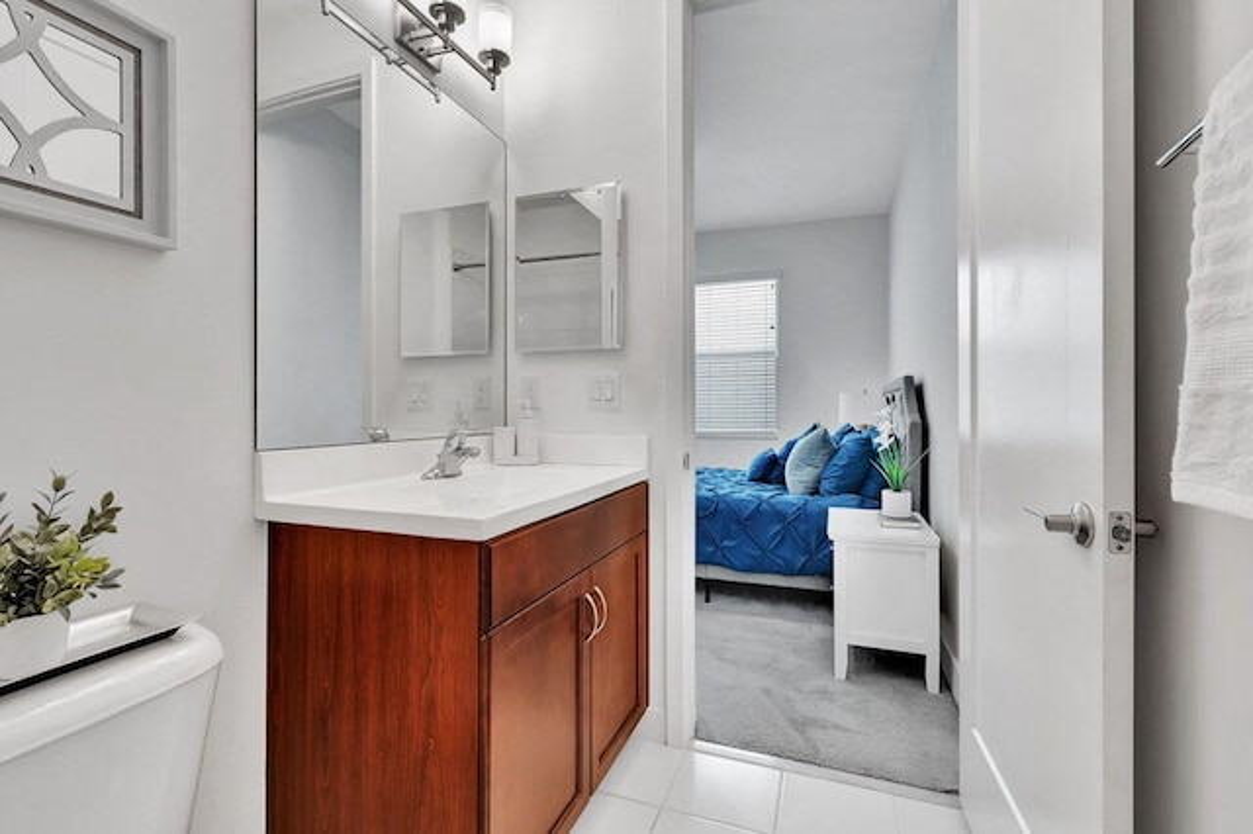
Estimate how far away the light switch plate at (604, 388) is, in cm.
181.8
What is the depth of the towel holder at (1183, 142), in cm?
62.8
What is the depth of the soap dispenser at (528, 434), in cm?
182.1
